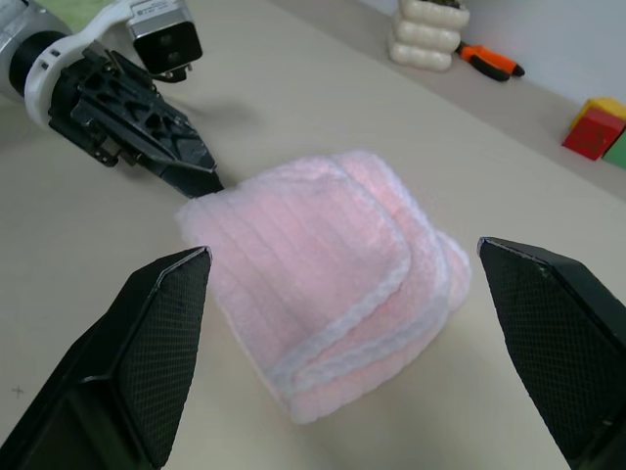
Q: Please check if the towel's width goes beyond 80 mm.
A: Yes
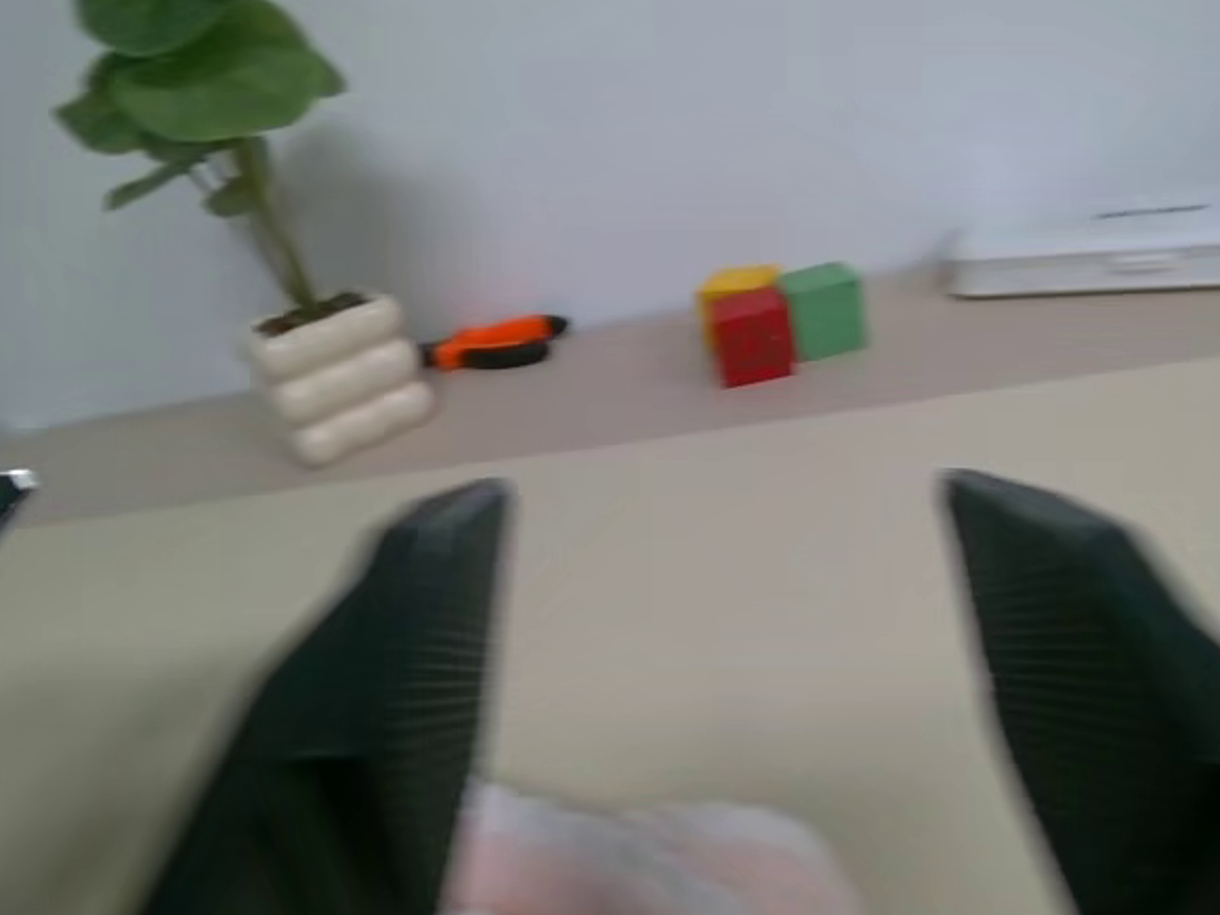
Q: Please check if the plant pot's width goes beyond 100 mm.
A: No
